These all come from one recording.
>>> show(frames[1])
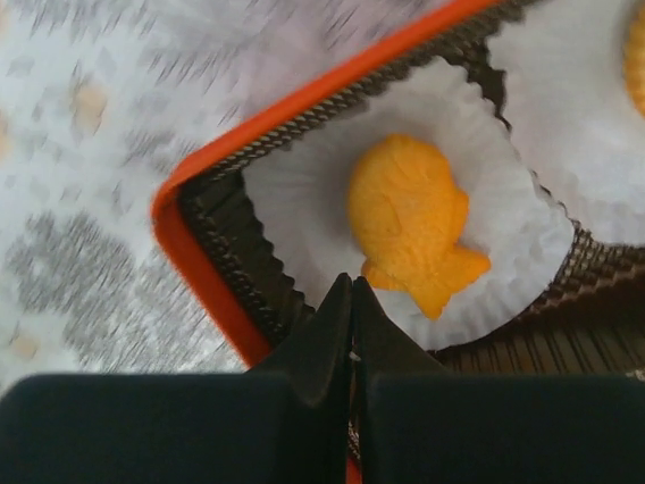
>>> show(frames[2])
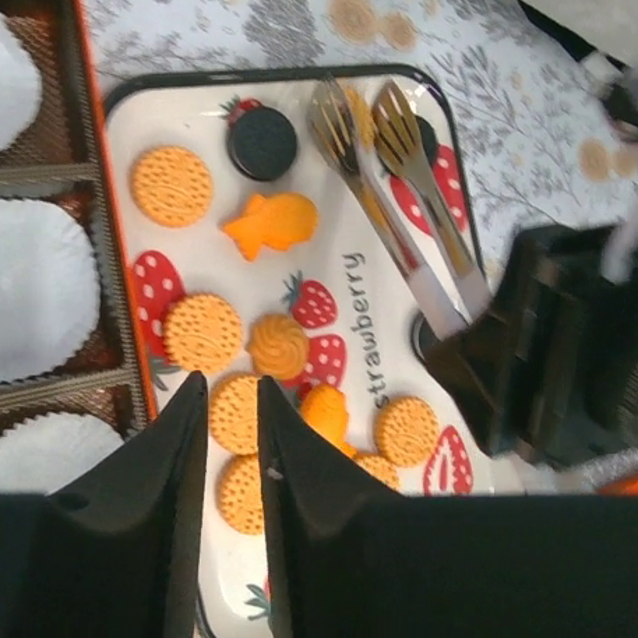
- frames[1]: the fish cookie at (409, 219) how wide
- 33 millimeters
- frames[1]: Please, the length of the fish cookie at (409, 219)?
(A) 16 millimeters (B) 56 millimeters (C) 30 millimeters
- B
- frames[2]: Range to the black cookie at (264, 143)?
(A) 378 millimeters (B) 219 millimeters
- A
